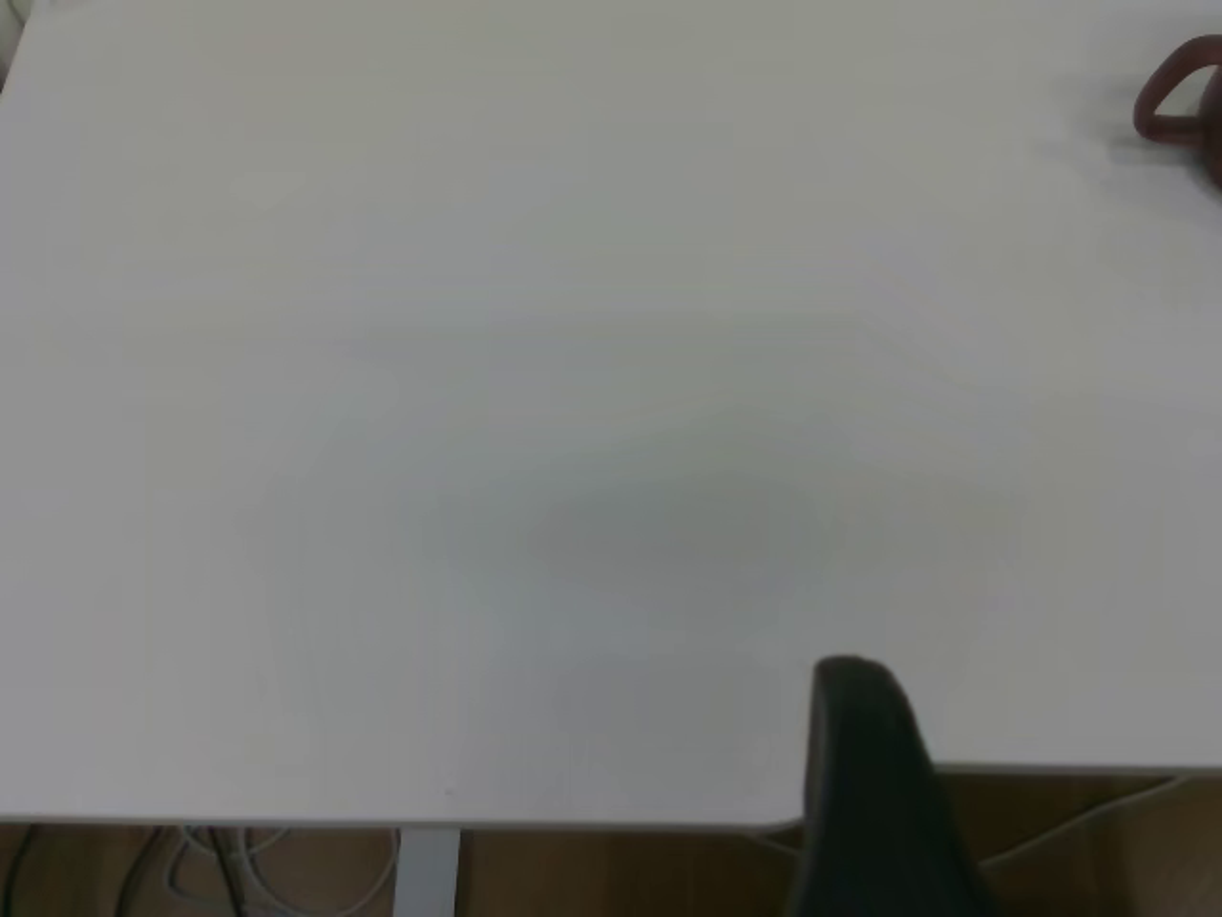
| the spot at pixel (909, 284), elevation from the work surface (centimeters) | 0.0 |
